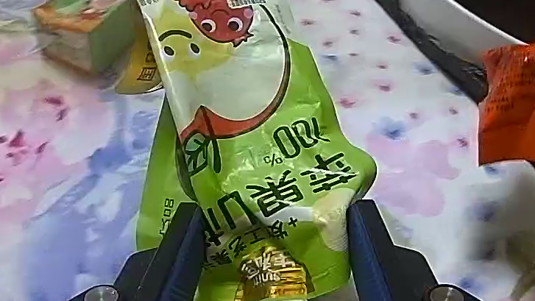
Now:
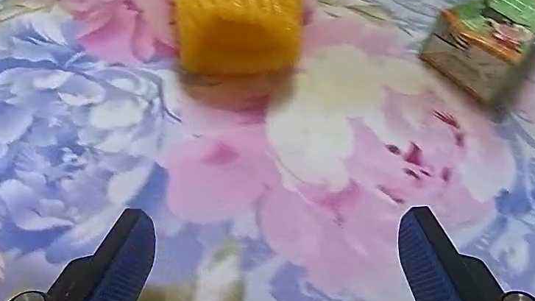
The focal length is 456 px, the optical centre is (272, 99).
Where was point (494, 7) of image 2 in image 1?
out of view
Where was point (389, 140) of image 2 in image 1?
[0, 133]
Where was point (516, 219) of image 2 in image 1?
[110, 172]
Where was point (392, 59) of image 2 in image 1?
[18, 63]
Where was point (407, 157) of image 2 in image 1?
[11, 143]
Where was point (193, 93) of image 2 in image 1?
out of view
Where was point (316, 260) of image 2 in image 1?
out of view
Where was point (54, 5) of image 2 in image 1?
out of view
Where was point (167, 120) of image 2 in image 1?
out of view
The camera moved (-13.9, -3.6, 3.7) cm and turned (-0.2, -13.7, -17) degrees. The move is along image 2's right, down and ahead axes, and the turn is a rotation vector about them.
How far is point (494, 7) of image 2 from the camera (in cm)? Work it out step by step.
In image 1: out of view, so can't triangulate
Depth ≈ 22.7 cm
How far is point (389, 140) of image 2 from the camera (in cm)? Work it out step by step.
In image 1: (0, 133)
Lens distortion: too large to triangulate
Depth ≈ 19.3 cm
